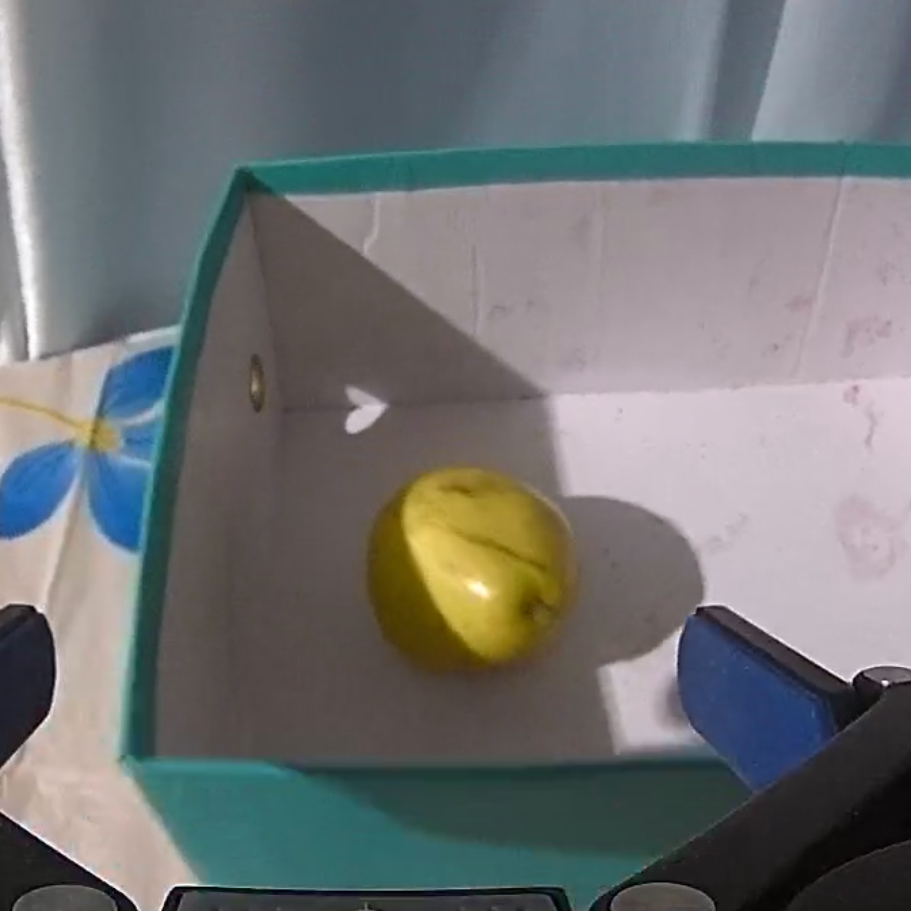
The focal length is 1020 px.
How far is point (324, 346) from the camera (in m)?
0.36
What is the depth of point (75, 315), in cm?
41.1
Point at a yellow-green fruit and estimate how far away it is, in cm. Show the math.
Location: (468, 555)
Edge pixels: (368, 568), (575, 568)
Apparent size = 575 - 368 = 207 px
Physical size ≈ 5.7 cm
Distance = focal length * physical size / apparent size = 1020 * 5.7 / 207 = 28.1 cm
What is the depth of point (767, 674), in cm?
11.0
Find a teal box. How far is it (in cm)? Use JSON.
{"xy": [875, 401], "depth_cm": 36.5}
